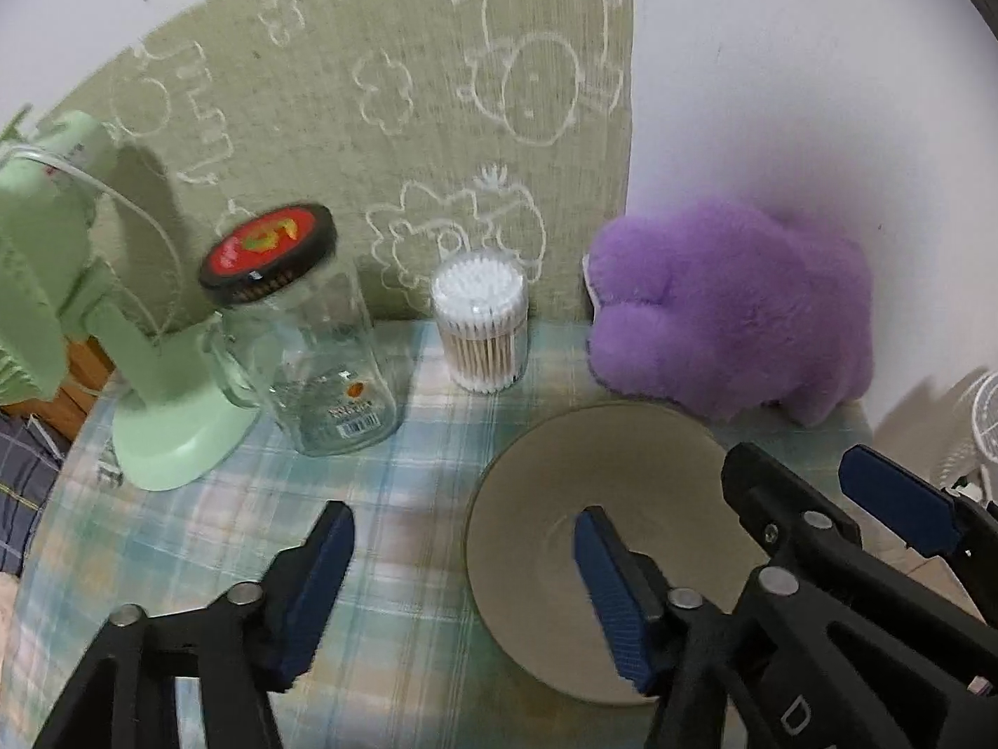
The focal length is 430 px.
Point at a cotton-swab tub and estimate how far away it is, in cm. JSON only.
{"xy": [482, 322], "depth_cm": 23.1}
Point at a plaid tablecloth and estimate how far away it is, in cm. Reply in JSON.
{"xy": [247, 526], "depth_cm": 23.8}
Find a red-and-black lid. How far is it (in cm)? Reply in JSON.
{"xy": [268, 248], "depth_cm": 16.9}
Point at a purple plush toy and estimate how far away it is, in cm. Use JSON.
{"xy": [731, 315], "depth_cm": 20.4}
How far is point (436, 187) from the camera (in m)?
0.255
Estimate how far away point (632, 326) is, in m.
0.234
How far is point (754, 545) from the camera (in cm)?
13.5
